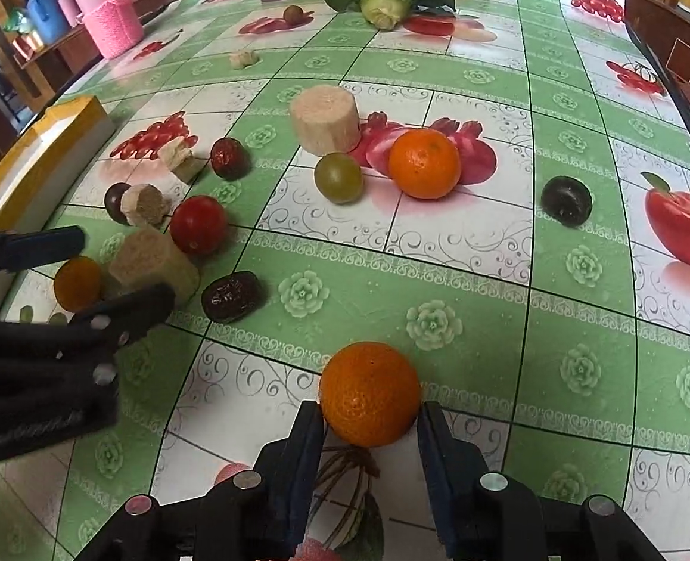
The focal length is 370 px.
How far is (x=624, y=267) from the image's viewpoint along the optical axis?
14.4cm

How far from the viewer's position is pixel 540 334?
0.446ft

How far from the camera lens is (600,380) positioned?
0.121 meters

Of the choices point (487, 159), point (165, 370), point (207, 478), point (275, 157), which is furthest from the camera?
point (275, 157)

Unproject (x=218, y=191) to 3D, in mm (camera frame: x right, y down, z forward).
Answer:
(-73, -53, 201)

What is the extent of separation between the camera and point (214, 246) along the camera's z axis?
0.556 ft

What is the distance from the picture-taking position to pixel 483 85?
0.737 feet

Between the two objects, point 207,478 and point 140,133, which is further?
point 140,133

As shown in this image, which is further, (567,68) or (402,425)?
(567,68)

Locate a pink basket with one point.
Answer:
(114, 24)

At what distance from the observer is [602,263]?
5.79 inches

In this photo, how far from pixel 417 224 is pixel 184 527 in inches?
5.97

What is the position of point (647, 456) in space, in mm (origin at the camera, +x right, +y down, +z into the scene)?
(127, 70, 101)

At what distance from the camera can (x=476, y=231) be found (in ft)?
0.537

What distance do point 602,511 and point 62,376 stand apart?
5.54 inches

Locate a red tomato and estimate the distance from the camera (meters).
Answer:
(198, 225), 0.162 meters

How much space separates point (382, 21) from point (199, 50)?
0.660 feet

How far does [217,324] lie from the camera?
0.519 ft

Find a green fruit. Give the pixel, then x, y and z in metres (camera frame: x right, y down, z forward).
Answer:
[338, 177], at (-0.003, -0.049, 0.168)

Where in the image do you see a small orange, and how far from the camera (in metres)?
[370,393], 0.105 metres

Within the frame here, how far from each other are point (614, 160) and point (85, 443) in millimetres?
345
